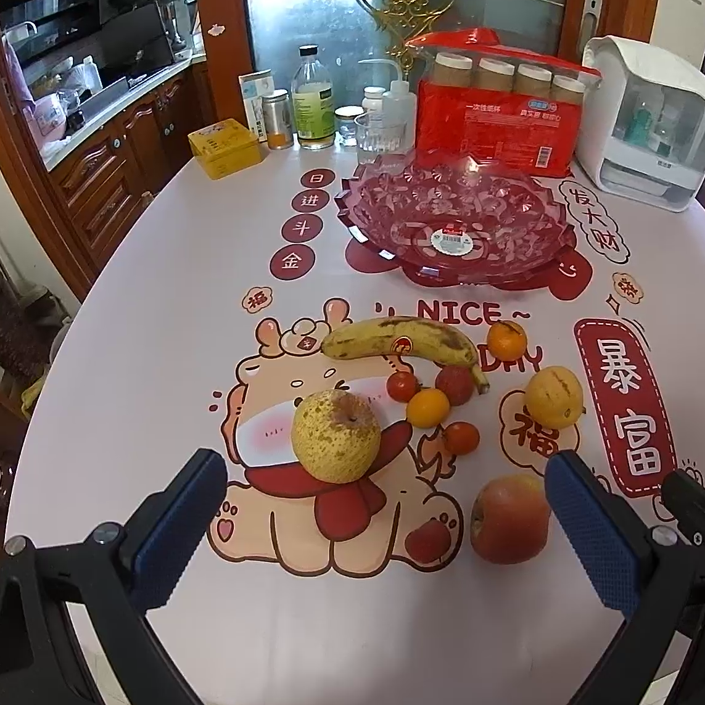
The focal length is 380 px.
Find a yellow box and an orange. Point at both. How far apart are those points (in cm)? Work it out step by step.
Yellow box: at (224, 148), depth: about 53.7 cm
Orange: at (430, 408), depth: about 29.7 cm
Difference across the image: about 48.6 cm
Depth difference = 53.7 - 29.7 = 24.0 cm
Straight-line distance = sqrt(difference across the image^2 + depth difference^2) = sqrt(48.6^2 + 24.0^2) = 54.2 cm
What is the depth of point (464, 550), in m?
0.25
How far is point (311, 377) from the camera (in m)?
0.34
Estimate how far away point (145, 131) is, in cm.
126.0
